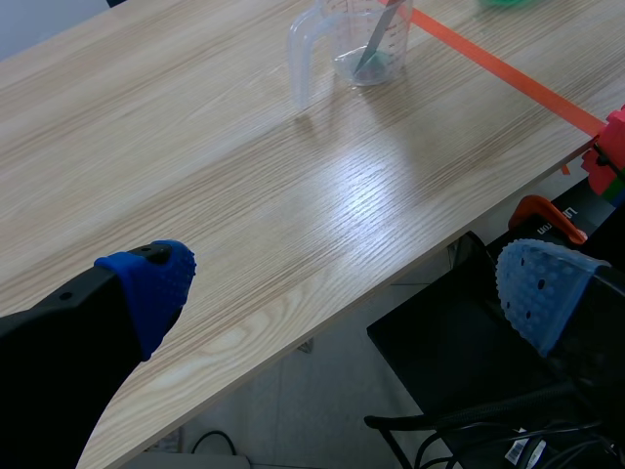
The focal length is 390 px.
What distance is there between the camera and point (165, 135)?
0.412m

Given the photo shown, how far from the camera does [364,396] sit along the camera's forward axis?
36.25 inches

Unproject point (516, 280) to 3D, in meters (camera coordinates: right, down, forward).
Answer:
(0.053, 0.010, 0.101)

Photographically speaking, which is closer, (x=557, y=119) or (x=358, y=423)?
(x=557, y=119)

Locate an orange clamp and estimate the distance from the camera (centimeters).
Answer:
(547, 213), 51.8 centimeters

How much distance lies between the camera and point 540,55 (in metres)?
0.377

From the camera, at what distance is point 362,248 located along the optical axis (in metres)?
0.308

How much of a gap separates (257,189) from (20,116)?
1.157 ft

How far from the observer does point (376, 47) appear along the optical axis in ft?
1.142

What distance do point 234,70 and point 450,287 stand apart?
38.7 centimetres

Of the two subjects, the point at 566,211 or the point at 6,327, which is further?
the point at 566,211

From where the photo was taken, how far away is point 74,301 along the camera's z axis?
73 millimetres

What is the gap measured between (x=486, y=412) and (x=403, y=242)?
0.244 meters

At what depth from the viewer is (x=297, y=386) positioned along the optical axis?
3.138 ft

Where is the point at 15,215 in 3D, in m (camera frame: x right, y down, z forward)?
(-0.309, -0.028, 0.391)

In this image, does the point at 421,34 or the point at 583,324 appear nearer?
the point at 583,324

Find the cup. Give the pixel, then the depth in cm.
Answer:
[357, 44], 34.5 cm

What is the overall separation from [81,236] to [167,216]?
87 mm

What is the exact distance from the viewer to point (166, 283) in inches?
3.84
